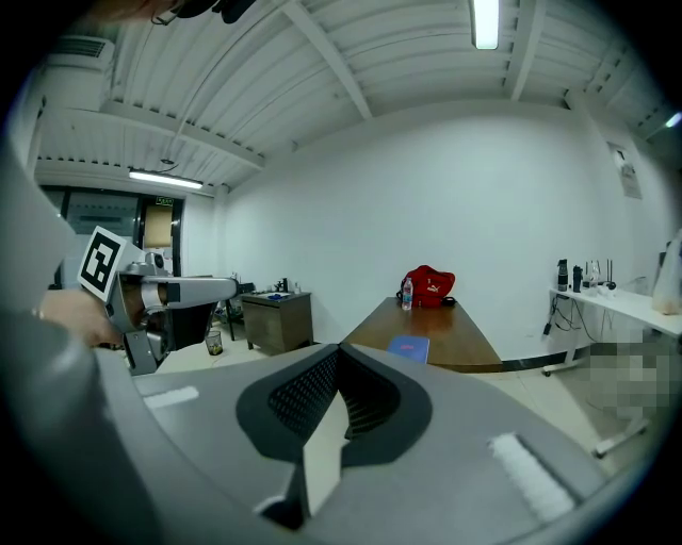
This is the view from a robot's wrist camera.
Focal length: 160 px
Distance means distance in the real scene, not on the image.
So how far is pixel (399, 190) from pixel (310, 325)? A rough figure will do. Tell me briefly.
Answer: I'd say 1.8 meters.
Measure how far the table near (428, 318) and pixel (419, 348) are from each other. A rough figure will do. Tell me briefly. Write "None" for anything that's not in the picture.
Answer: It comes to 0.4 meters.
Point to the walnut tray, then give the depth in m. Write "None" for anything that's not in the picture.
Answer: None
